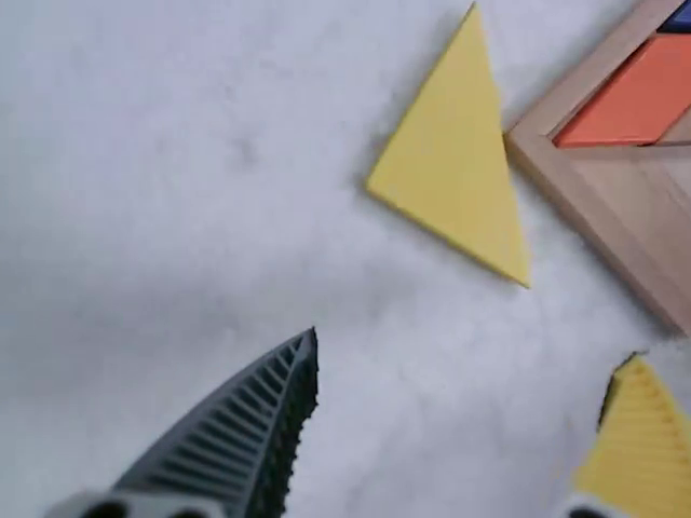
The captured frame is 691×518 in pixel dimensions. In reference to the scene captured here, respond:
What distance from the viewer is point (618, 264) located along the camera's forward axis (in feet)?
0.572

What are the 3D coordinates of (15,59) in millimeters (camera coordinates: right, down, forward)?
(-111, -67, 163)

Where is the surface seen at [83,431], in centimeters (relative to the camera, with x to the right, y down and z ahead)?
(-9.3, 6.1, 17.5)

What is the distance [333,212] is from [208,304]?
0.180 feet

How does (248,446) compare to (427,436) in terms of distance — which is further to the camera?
(427,436)

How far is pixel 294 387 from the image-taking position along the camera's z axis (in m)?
0.105

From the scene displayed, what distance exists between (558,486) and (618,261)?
0.087 meters

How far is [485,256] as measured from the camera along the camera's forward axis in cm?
17.1

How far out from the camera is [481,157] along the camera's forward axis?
0.169 meters

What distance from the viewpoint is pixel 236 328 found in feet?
0.569

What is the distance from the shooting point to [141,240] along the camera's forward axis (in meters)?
0.170

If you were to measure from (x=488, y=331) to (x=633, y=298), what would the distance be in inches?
2.14

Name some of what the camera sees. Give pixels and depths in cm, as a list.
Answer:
- yellow triangle (459,161): 17.0 cm

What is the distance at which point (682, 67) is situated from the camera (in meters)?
0.167

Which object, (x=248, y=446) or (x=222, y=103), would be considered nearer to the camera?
(x=248, y=446)

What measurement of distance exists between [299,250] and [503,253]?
0.236ft

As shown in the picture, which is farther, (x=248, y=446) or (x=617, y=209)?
(x=617, y=209)

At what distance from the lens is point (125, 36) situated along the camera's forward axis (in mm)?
164
